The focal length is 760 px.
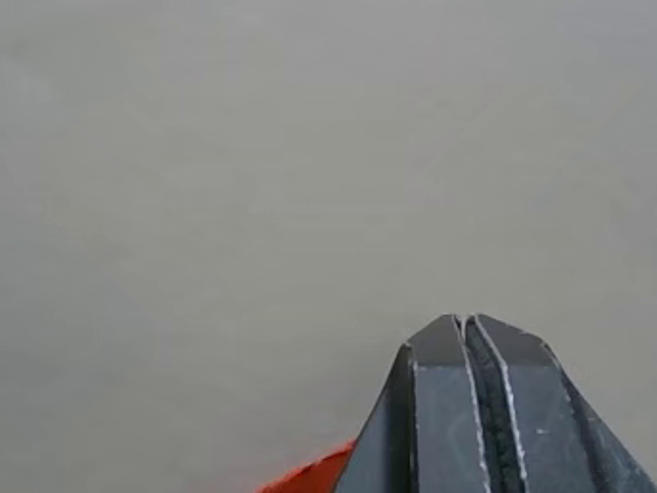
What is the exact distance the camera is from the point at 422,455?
0.063 meters

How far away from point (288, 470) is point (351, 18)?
90mm

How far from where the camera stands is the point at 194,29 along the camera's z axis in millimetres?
137

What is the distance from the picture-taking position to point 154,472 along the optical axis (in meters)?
0.091

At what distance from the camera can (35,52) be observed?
127 millimetres

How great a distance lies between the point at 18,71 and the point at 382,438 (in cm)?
8.9

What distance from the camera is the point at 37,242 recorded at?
0.354ft

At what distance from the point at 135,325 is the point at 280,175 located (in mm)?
34

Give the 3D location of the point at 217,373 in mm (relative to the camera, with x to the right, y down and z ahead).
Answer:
(-14, 17, 100)

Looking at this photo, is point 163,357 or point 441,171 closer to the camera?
point 163,357

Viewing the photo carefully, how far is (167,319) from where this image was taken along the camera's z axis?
104 mm

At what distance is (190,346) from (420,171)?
4.9 centimetres

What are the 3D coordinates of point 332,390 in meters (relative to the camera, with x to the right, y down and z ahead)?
(0.001, 0.019, 0.101)

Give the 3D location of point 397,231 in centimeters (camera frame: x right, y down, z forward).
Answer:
(1.1, -0.2, 11.9)

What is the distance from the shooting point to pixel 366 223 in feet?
0.391

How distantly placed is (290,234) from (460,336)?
0.126 feet

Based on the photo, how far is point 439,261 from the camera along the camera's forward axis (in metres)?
0.117

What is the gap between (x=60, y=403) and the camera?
0.095 meters
